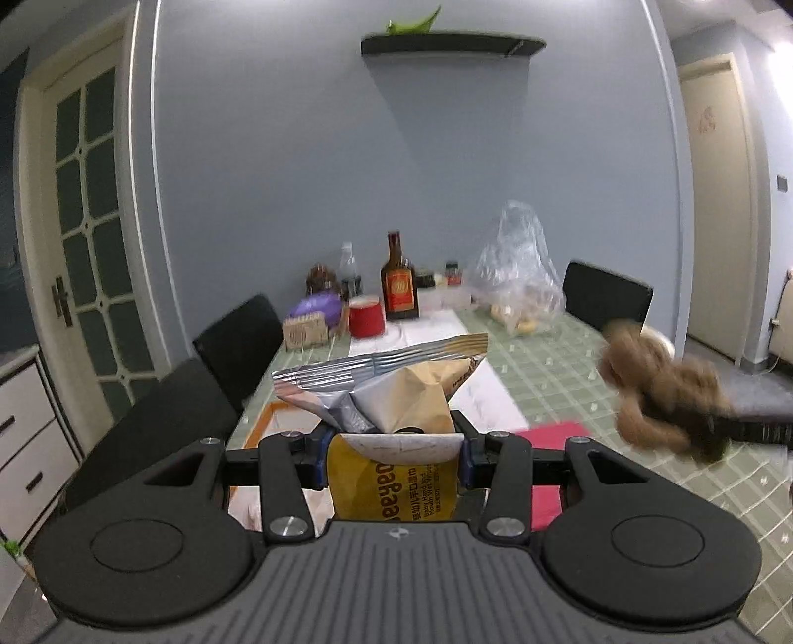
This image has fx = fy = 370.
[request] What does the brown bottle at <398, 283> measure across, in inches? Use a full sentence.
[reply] The brown bottle at <398, 283> is roughly 3.6 inches across.
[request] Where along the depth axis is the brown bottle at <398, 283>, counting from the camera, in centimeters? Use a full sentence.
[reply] From where the picture was taken, the brown bottle at <398, 283> is about 102.0 centimeters away.
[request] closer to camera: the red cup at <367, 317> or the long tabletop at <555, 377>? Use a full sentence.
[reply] Of the red cup at <367, 317> and the long tabletop at <555, 377>, the lower depth value goes to the long tabletop.
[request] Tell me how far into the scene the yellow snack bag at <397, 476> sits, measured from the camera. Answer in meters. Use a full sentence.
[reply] From where the picture was taken, the yellow snack bag at <397, 476> is about 0.109 meters away.
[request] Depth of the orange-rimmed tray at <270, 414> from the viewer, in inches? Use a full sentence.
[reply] The orange-rimmed tray at <270, 414> lies at roughly 16.7 inches from the camera.
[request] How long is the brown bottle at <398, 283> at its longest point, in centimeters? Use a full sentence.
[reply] At its longest, the brown bottle at <398, 283> measures roughly 24.8 centimeters.
